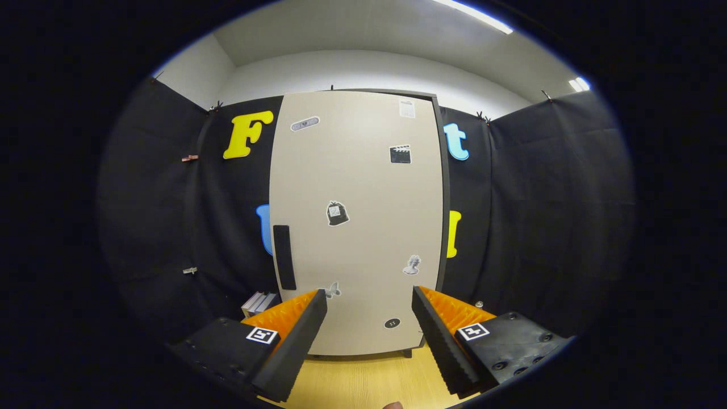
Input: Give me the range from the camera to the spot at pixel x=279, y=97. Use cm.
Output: It's about 69.8cm away.
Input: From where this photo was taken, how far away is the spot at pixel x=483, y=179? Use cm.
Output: Depth: 91.0cm.
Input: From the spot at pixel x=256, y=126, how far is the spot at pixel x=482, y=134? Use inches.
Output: approx 49.9in
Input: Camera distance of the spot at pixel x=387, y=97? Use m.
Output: Around 0.323m.
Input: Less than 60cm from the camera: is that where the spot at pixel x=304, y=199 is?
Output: yes
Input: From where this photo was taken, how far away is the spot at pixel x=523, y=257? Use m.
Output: Estimated at 0.695m.
